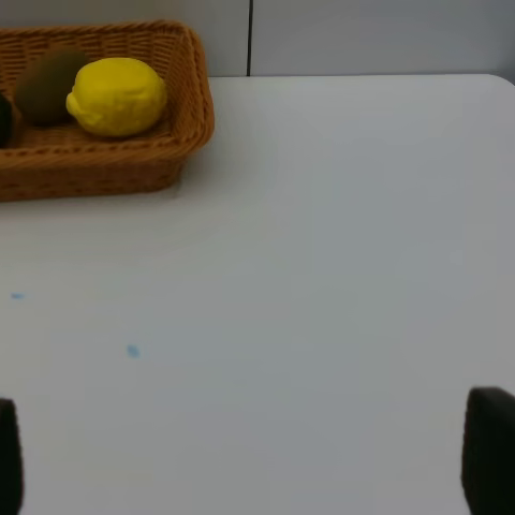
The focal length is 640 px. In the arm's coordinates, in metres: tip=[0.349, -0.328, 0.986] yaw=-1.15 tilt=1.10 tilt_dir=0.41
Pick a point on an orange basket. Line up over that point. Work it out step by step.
Orange basket: pixel (46, 161)
Spot straight below the gripper: below the image
Offset right in the image ≈ -0.129 m
Offset up in the image ≈ 0.314 m
Image right, in the arm's axes = (cos(yaw), sin(yaw)) = (cos(-1.15), sin(-1.15)) = (0.408, -0.913)
Image up, in the arm's axes = (-sin(yaw), cos(yaw)) = (0.913, 0.408)
Move = offset right * image right + offset up * image up = -0.129 * (0.408, -0.913) + 0.314 * (0.913, 0.408) = (0.234, 0.246) m
Target = tip + move = (0.349, -0.328) + (0.234, 0.246) = (0.583, -0.082) m
Distance to move = sqrt(0.234^2 + 0.246^2) = 0.340 m
Lined up before the move (within 0.02 m)? 0.340 >= 0.02, so no
